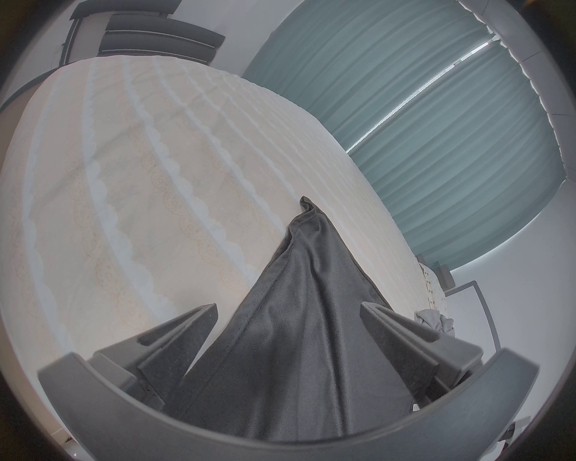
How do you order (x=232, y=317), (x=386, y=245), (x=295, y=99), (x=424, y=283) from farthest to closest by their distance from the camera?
(x=295, y=99) > (x=424, y=283) > (x=386, y=245) > (x=232, y=317)

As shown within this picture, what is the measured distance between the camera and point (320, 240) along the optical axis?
0.23 meters

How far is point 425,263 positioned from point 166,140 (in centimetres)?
212.9

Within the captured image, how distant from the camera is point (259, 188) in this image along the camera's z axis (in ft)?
0.68

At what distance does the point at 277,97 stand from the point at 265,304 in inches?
32.99

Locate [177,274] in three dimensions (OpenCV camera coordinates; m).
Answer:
(-0.084, 0.033, 0.101)

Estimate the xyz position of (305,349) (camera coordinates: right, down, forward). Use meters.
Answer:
(0.018, 0.118, 0.131)

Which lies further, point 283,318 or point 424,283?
point 424,283

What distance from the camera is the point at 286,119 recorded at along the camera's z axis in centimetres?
46.9

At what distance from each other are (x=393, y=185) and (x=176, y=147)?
5.217 ft

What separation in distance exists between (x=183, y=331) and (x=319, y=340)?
0.14 meters

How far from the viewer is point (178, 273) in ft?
0.34

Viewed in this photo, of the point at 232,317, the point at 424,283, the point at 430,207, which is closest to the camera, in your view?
the point at 232,317

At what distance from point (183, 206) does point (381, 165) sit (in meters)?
1.56

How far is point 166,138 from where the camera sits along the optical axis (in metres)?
0.14

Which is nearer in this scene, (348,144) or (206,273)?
(206,273)

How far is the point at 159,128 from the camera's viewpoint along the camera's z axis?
5.46 inches

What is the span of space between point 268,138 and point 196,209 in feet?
0.81

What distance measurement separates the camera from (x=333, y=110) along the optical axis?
1228 millimetres

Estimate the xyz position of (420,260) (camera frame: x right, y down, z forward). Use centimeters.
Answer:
(134.5, 30.2, 126.8)

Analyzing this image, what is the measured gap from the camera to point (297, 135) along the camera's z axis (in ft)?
1.45

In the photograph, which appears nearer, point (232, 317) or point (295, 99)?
point (232, 317)

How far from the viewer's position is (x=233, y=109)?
27.7 centimetres
